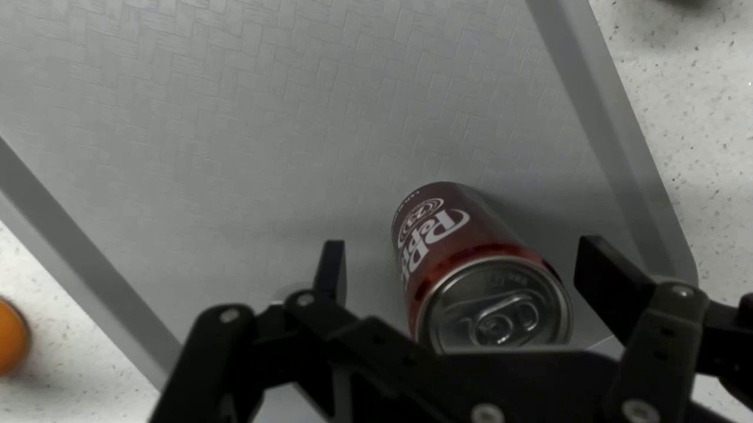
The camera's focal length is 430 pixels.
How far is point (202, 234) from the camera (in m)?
0.243
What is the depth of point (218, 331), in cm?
9.9
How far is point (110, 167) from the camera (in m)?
0.230
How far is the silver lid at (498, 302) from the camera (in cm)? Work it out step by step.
True size ≈ 5.0 cm
Edge pixels: (419, 310), (566, 296)
Size in pixels = √((566 - 419)² + (310 - 296)²) = 148 px
Depth = focal length × true size / size in pixels = 430 × 5.0 / 148 = 14.5 cm
